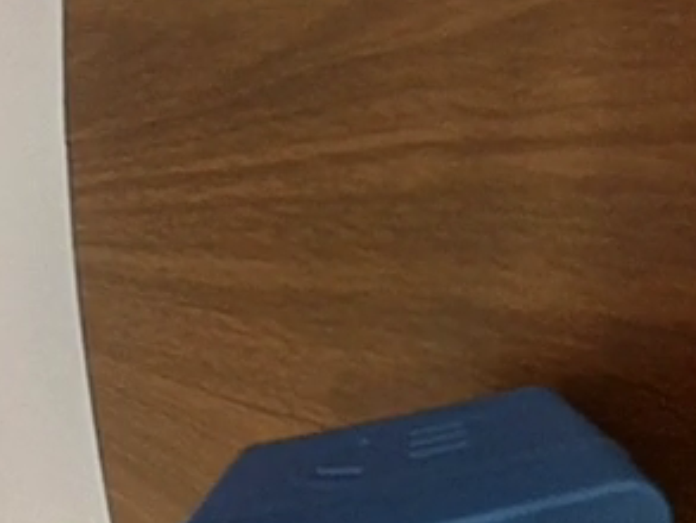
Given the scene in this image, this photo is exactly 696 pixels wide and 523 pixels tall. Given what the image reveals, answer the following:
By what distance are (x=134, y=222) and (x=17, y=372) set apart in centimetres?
9.6

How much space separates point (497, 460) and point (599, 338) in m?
0.043

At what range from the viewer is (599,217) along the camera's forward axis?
12.4 centimetres

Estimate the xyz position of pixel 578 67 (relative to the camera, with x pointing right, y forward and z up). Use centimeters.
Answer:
(3.7, 12.2, 3.1)

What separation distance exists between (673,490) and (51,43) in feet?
0.835

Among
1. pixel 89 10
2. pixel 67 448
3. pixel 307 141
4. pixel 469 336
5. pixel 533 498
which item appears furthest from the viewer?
pixel 67 448

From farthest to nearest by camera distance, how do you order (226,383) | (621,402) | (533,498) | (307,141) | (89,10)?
(89,10)
(226,383)
(307,141)
(621,402)
(533,498)

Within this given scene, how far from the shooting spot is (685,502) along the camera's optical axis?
4.69 inches

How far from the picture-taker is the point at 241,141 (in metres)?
0.183

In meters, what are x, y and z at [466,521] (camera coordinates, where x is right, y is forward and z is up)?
(0.012, 0.077, -0.026)

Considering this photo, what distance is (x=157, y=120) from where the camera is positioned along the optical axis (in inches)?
8.14

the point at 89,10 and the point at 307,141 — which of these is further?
the point at 89,10

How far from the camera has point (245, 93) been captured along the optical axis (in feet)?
0.591

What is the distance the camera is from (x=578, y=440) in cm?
9.4

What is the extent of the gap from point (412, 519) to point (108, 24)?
7.32 inches

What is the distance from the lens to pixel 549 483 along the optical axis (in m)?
0.081

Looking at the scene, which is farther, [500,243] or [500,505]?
[500,243]

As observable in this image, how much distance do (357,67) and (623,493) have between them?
0.343 feet

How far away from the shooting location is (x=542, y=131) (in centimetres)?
12.9

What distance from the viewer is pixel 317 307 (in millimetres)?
174

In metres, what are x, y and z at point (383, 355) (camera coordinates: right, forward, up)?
(0.007, 0.162, -0.019)

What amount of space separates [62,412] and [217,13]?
171 millimetres

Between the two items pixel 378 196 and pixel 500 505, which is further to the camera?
pixel 378 196
